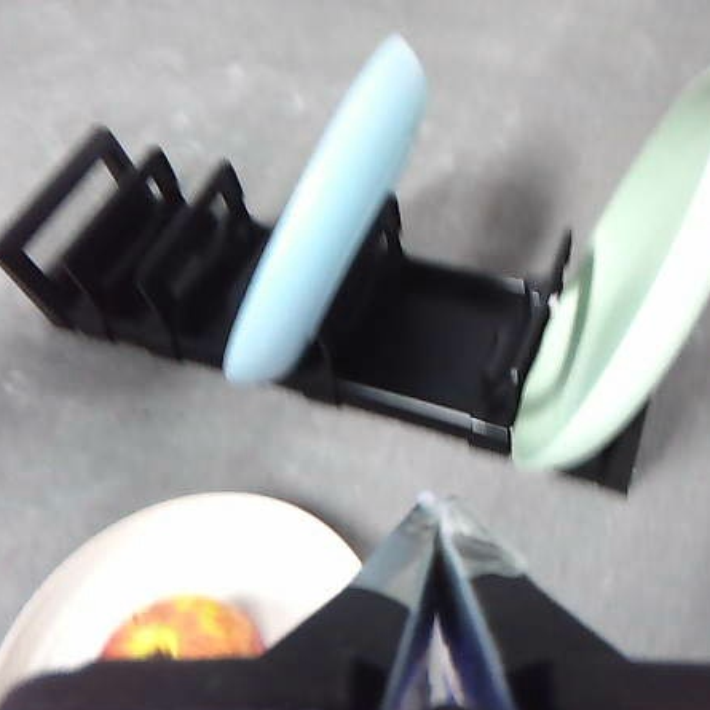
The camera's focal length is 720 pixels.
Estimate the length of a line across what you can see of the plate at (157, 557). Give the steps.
Actual size ~ 17.3 cm
Edges: (1, 642), (339, 534)
Size in pixels = sqrt((339 - 1)**2 + (642 - 534)**2) = 355 px
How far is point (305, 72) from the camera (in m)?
0.627
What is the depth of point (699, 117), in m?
0.340
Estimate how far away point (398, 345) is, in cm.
45.7
